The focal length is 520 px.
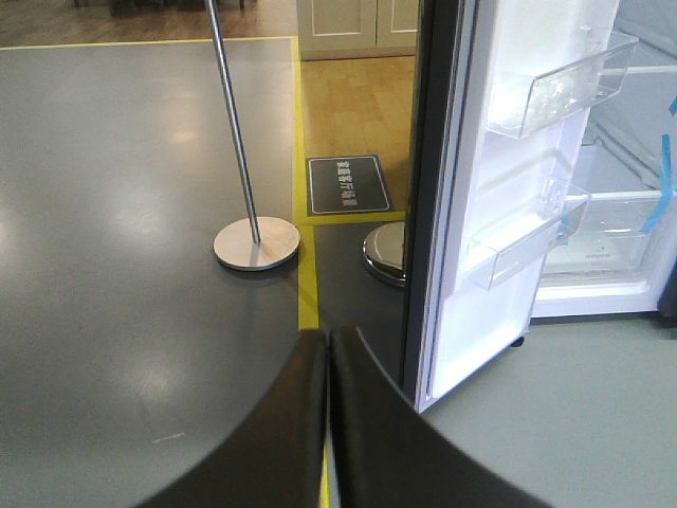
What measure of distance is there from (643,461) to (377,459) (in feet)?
4.001

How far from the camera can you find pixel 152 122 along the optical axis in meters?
2.571

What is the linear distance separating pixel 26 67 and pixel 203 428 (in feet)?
10.519

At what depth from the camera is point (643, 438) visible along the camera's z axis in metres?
1.072

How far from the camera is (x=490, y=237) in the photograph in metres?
0.913

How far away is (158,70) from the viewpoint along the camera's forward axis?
3232mm

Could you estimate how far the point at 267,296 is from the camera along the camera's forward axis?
1479mm

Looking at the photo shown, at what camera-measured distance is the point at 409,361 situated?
3.359 feet

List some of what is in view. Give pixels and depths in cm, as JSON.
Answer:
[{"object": "small black floor sign", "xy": [348, 185], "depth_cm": 198.8}]

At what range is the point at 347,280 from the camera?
4.999 ft

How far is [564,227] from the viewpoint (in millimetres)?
1042

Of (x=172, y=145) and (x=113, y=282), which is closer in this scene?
(x=113, y=282)

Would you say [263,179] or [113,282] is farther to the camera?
[263,179]

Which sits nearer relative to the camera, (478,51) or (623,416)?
(478,51)

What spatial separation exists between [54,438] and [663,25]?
1.635 metres

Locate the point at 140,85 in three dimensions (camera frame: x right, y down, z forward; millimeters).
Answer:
(-1065, -846, 3020)

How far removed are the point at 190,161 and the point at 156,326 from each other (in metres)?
0.982

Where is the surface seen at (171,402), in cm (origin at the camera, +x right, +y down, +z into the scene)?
(-34.9, 38.8, 119.7)
